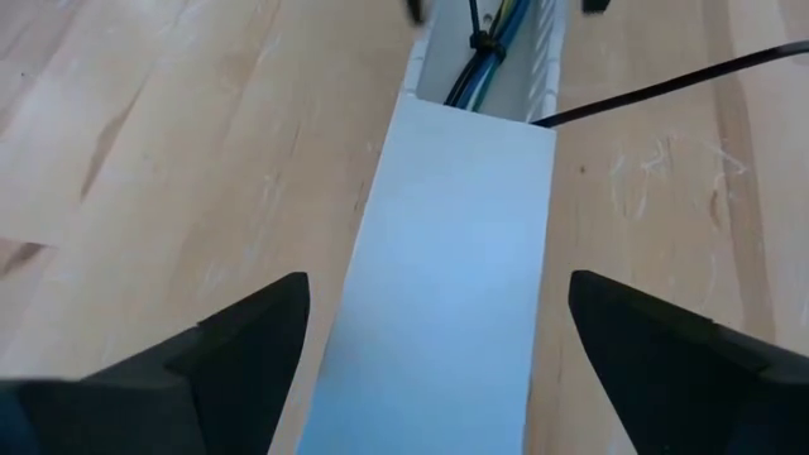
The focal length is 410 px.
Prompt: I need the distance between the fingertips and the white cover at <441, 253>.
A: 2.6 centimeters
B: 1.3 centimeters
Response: B

